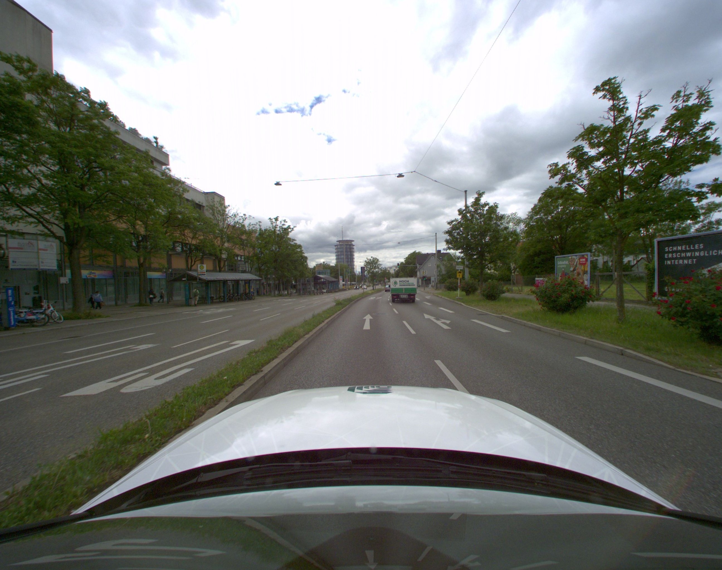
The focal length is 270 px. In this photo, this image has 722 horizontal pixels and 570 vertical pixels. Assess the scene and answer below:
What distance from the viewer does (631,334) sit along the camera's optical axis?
6532 mm

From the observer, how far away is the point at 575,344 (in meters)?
6.63

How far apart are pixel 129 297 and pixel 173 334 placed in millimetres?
27569

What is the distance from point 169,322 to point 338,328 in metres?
11.1

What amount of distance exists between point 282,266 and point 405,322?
41316 millimetres

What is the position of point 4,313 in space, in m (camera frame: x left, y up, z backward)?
(15.89, -1.29, -11.87)

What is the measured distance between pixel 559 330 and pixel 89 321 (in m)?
21.7

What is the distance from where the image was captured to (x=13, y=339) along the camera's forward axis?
10.4 metres

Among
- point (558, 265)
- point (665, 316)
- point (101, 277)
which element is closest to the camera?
point (665, 316)

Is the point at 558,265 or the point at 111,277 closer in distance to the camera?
the point at 558,265

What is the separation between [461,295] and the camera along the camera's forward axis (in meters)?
27.3

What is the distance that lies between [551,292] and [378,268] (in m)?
46.5

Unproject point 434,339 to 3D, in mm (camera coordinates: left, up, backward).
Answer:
(-1909, -1527, -7474)

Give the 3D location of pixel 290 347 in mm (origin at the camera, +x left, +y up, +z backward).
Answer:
(1699, -1423, -6047)

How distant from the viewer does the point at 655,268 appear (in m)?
12.8

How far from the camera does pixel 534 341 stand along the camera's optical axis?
7.03 metres

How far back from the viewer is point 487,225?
1999 cm

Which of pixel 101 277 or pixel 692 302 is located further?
pixel 101 277

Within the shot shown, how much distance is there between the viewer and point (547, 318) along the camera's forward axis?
9965 mm

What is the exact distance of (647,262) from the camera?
13.1 meters

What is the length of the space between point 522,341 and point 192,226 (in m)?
33.1

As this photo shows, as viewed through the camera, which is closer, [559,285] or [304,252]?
[559,285]

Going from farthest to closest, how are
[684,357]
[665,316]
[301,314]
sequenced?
[301,314]
[665,316]
[684,357]
